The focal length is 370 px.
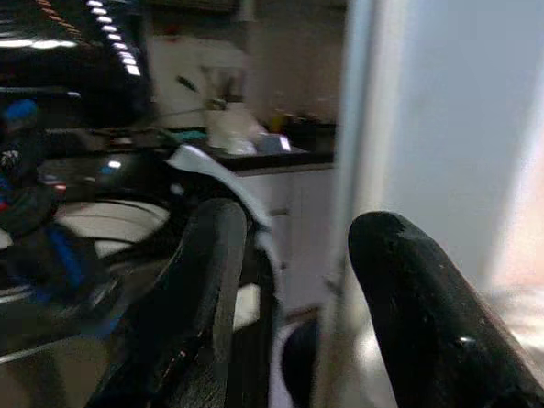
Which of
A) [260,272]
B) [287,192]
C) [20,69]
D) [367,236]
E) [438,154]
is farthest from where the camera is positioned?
[287,192]

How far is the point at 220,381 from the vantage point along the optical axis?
0.07m

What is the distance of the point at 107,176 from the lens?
2.085ft

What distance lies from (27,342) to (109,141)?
39.5cm

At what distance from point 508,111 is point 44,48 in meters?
0.58

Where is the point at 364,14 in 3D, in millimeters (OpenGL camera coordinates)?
(83, 170, -325)

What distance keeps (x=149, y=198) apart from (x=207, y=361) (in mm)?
603

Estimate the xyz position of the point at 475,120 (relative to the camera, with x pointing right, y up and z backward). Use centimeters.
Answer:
(15.2, 6.2, -27.2)

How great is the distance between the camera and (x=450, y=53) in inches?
11.09

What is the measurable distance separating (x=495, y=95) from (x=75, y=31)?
1.802 ft

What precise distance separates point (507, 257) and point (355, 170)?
15.0cm

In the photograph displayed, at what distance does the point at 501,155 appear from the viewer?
0.26m

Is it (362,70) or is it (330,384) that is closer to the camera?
(362,70)

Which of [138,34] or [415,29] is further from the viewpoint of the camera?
[138,34]

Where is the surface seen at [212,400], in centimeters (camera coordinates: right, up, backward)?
(-1.1, -3.5, -6.7)

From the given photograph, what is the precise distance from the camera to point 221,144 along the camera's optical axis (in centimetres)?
113.3

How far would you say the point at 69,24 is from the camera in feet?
1.72

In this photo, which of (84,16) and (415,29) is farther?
(84,16)

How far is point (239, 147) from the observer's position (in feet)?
3.56

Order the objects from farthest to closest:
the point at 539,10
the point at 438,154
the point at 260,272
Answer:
the point at 260,272 → the point at 438,154 → the point at 539,10

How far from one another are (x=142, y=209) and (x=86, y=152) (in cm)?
13.1

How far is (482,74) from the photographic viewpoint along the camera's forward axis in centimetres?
26.4

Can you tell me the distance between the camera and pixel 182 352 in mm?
56
